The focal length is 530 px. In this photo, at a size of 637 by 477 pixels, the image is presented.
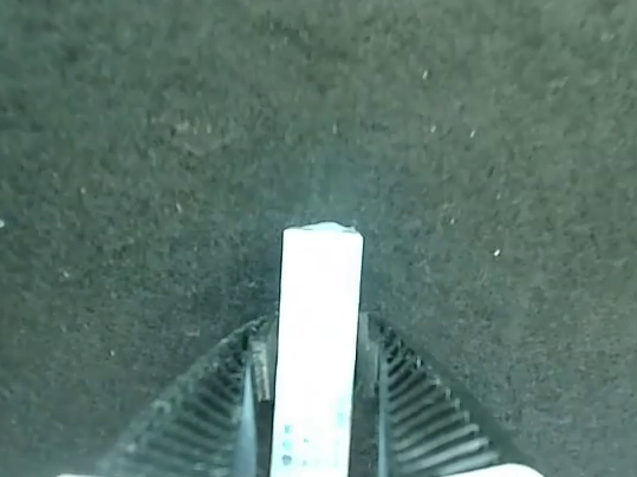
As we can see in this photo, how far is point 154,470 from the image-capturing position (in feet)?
0.275

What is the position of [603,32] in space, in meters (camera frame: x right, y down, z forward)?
(0.062, -0.045, 0.112)

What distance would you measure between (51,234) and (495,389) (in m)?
0.118

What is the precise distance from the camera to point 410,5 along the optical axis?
4.54 inches

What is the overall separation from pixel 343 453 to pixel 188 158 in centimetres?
7.7

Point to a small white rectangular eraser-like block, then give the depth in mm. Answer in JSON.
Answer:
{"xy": [318, 365], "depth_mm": 118}

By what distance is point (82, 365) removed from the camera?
0.474 ft

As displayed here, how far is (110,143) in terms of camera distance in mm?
129

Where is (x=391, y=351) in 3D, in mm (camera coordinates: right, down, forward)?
(16, 25, 115)

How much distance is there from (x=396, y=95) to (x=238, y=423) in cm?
7.7

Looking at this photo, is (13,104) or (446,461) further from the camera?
(13,104)

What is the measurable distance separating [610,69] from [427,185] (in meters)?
0.047

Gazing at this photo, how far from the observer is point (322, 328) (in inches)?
4.58

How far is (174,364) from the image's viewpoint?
0.143 metres

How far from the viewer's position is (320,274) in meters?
0.114

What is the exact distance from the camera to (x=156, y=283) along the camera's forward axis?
0.449ft
